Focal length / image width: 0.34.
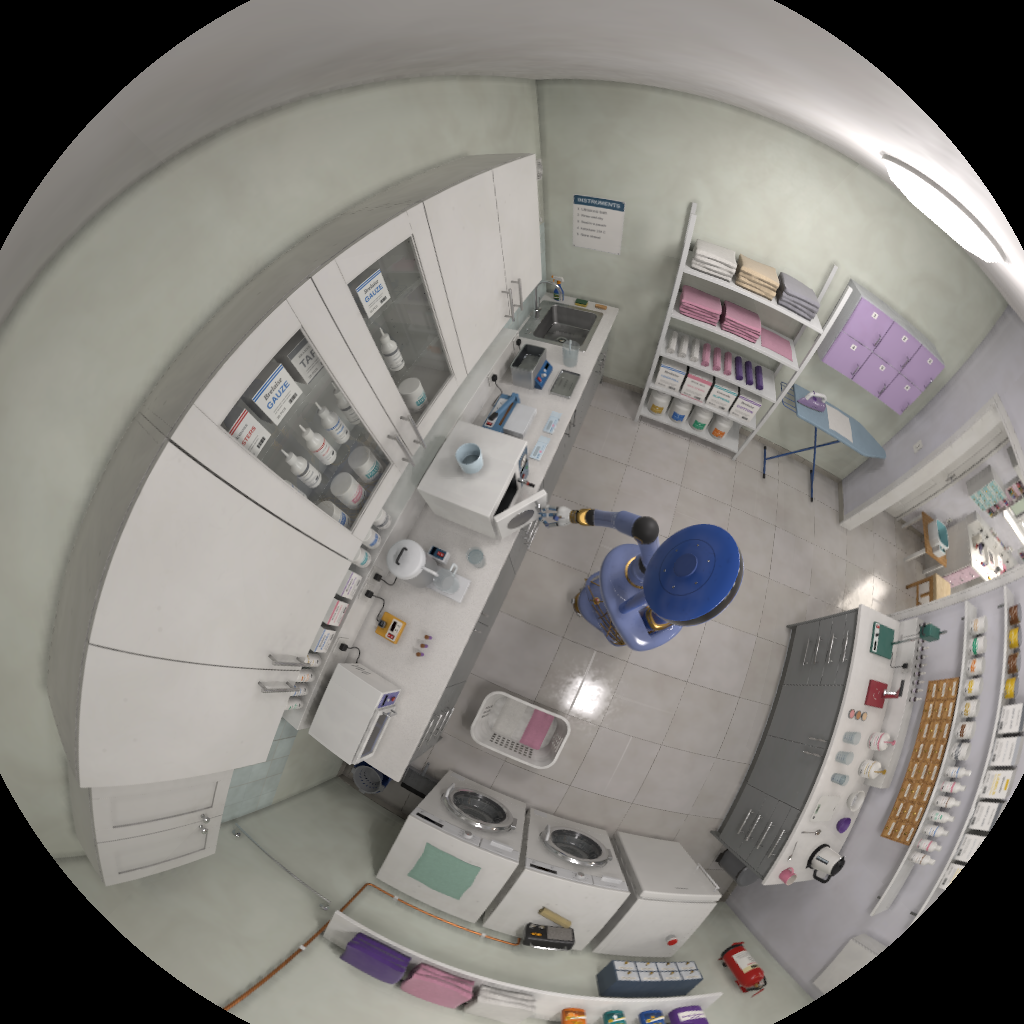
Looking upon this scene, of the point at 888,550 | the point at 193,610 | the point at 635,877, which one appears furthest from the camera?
the point at 888,550

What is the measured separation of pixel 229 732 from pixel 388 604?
1029 mm

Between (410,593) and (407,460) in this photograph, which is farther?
(410,593)

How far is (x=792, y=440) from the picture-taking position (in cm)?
252.9

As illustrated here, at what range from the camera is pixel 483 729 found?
1998mm

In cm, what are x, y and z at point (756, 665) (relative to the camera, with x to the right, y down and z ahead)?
(189.9, 119.2, 204.0)

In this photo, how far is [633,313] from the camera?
234.7 cm

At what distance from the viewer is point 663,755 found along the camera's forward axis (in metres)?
1.882

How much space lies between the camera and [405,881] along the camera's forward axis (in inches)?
39.82

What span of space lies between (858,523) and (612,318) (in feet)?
10.065

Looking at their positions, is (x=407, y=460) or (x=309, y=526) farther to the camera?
(x=407, y=460)

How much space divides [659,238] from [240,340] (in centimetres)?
246.4

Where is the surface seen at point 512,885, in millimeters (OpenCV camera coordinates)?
(2, 1869, 1006)

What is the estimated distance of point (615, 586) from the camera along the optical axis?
60.53 inches

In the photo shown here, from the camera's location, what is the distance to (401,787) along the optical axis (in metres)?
1.919

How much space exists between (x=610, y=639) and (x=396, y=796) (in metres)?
2.005

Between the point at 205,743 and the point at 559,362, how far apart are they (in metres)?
2.520

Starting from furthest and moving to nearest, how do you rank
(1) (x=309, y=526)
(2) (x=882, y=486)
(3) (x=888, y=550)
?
1. (3) (x=888, y=550)
2. (2) (x=882, y=486)
3. (1) (x=309, y=526)

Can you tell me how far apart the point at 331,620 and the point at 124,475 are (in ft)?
3.675

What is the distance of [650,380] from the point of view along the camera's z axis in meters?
2.456

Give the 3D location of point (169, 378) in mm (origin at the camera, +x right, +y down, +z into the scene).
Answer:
(-740, -289, 445)

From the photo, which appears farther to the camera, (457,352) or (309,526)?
(457,352)

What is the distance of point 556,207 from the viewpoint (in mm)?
1755
